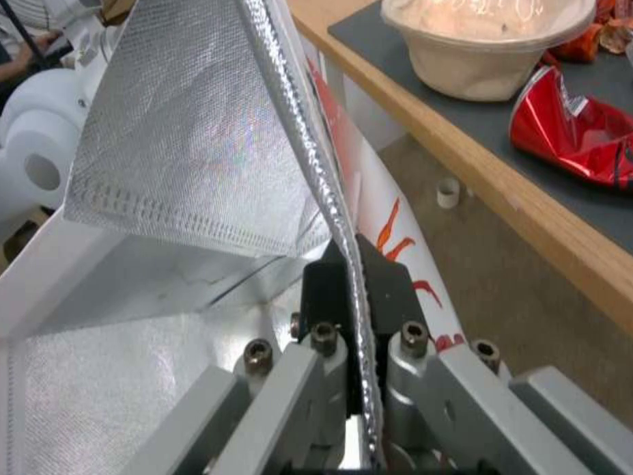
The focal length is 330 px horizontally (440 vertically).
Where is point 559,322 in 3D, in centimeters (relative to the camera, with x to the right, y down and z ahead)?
(68.7, 18.1, 91.3)

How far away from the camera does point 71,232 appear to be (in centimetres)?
13.9

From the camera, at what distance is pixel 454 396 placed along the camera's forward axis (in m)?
0.074

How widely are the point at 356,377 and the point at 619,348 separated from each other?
108.8 centimetres

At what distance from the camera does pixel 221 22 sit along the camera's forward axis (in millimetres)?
125

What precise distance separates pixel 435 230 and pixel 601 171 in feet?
3.377

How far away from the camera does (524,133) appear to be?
0.841ft

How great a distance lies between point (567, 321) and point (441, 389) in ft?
3.554

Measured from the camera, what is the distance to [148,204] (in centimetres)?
13.8

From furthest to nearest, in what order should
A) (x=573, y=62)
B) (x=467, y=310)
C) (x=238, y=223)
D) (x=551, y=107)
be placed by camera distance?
(x=467, y=310) → (x=573, y=62) → (x=551, y=107) → (x=238, y=223)

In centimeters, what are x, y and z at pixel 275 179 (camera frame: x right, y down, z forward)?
(-2.1, -2.2, 16.7)

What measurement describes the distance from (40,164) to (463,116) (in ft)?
1.243

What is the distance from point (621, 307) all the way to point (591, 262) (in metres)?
0.025

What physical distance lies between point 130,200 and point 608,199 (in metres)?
0.303

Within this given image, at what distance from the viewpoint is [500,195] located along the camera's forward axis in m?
0.268

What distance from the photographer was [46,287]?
0.492 feet

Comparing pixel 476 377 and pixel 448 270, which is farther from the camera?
pixel 448 270

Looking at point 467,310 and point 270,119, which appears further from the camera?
point 467,310

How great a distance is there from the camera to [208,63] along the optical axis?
130 millimetres

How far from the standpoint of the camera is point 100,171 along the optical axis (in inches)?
4.89

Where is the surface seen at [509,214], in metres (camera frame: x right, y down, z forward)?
(0.157, -0.014, 0.264)

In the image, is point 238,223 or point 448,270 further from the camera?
point 448,270

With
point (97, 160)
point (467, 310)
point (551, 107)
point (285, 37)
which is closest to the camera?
point (285, 37)
